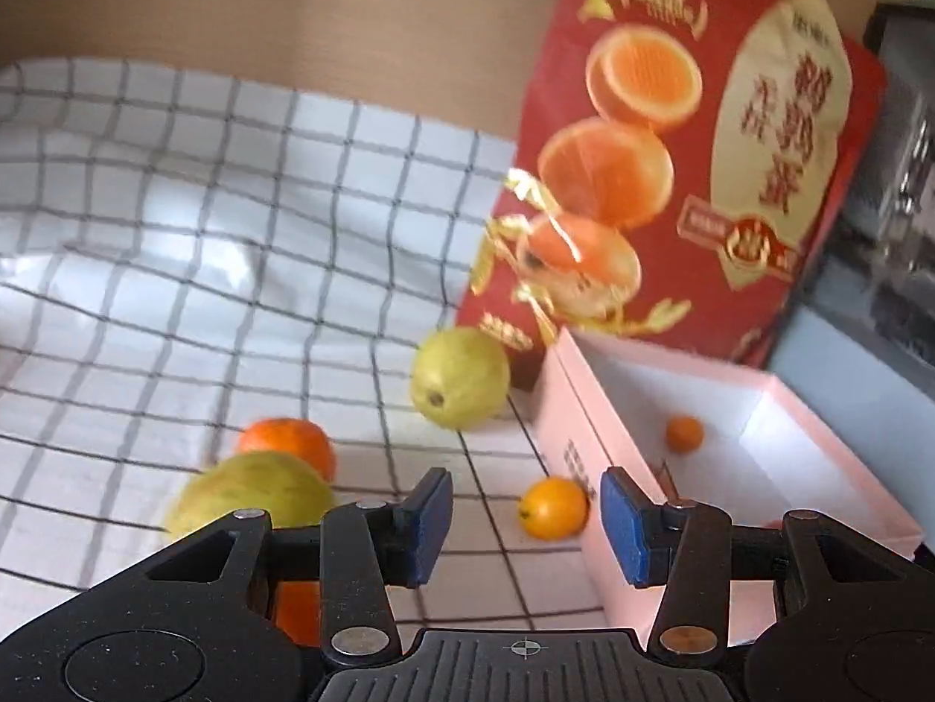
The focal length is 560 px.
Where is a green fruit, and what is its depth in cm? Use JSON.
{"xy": [461, 368], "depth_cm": 31.6}
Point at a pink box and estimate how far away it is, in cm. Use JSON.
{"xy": [759, 449], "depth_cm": 42.9}
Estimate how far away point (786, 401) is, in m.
0.41
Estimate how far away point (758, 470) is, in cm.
41.7
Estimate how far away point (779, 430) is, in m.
0.41
